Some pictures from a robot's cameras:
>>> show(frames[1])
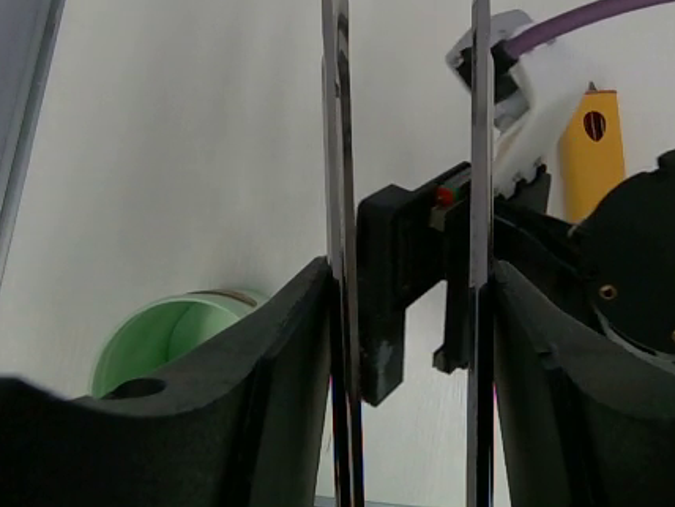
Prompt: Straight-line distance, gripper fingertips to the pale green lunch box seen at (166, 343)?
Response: Approximately 405 millimeters.

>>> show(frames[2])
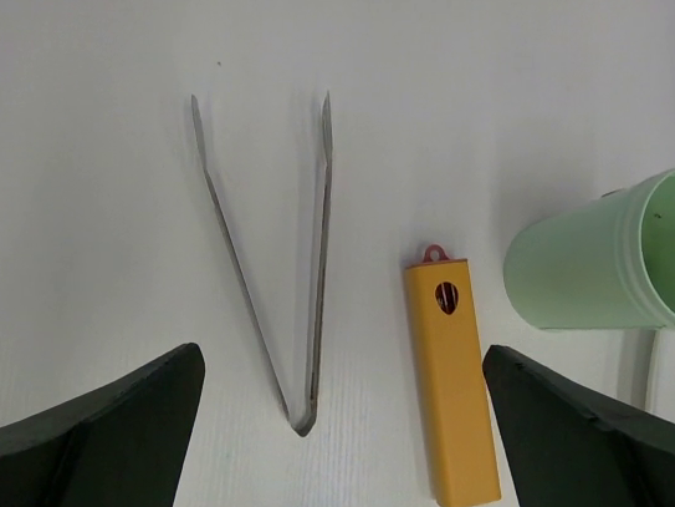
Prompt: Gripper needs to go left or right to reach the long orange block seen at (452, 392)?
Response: Right, no doubt.

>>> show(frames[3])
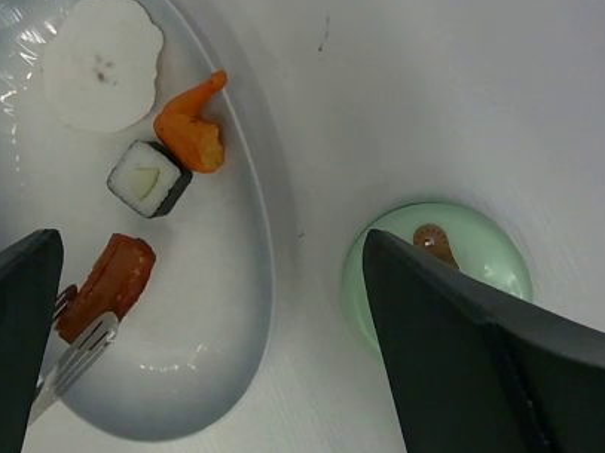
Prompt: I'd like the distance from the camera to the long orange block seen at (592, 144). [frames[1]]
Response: Around 530 millimeters.

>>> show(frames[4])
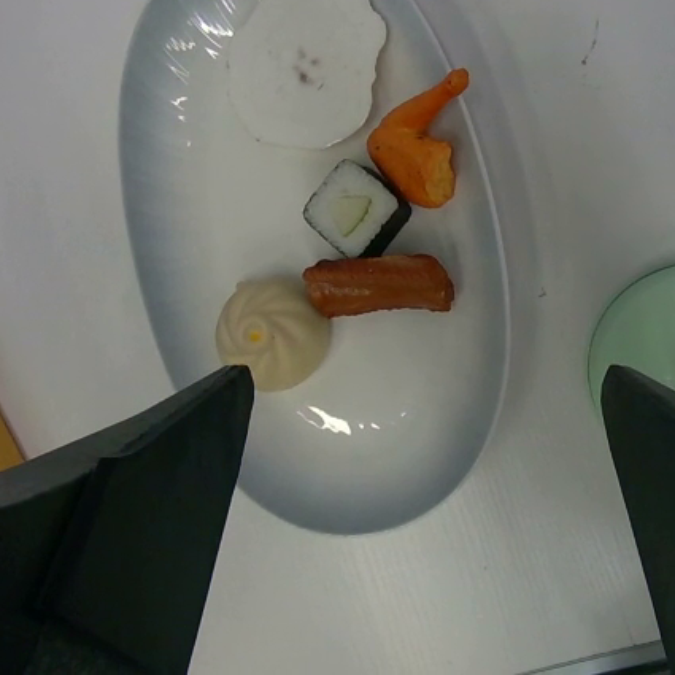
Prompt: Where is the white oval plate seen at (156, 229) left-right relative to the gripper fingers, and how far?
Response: 150 millimeters to the left to line up with the white oval plate seen at (156, 229).

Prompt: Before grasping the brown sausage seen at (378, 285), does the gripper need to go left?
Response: Yep.

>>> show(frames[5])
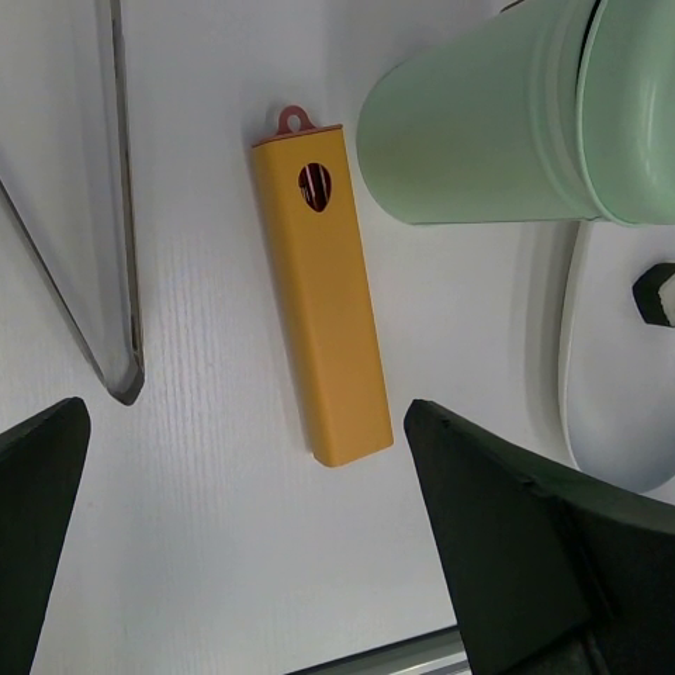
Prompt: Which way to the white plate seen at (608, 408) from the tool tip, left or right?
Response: I'd say right.

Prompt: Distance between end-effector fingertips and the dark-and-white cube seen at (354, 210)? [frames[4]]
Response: It measures 182 millimeters.

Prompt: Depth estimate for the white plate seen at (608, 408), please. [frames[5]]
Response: Its depth is about 445 millimeters.

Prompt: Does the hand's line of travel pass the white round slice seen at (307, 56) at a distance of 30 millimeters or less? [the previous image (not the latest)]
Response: Nope.

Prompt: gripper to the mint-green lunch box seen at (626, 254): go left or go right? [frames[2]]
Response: The answer is right.

